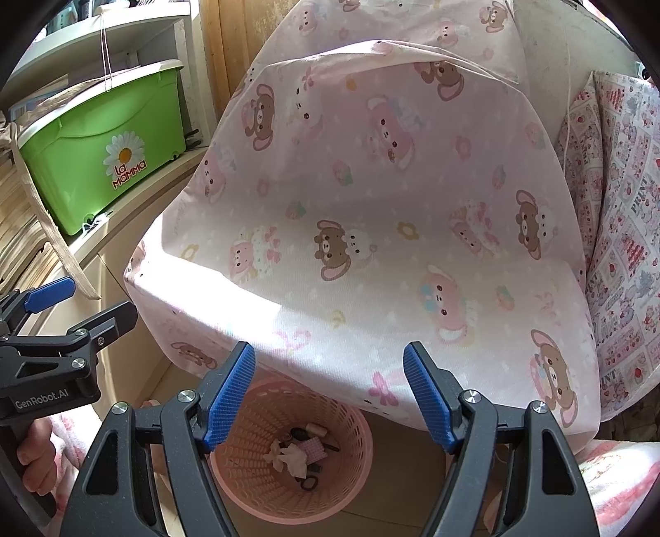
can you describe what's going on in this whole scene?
a gripper with blue-tipped fingers is open in front of a big pale pink cloth printed with cartoon animals. a pink basket with some small items in it sits on the floor below, and a green tub with a daisy on it is on a shelf to the left. another patterned fabric hangs on the right, and part of a person's hand shows at the left edge.
So which is further, point <379, 222> or point <415, 271>?
point <379, 222>
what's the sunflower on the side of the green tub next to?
it's actually a white daisy with a yellow center, and it's next to the words "la mamma".
i need the depth for the point at <291, 455>
around 419 mm
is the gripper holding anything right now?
no, its fingers are open with nothing gripped between them.
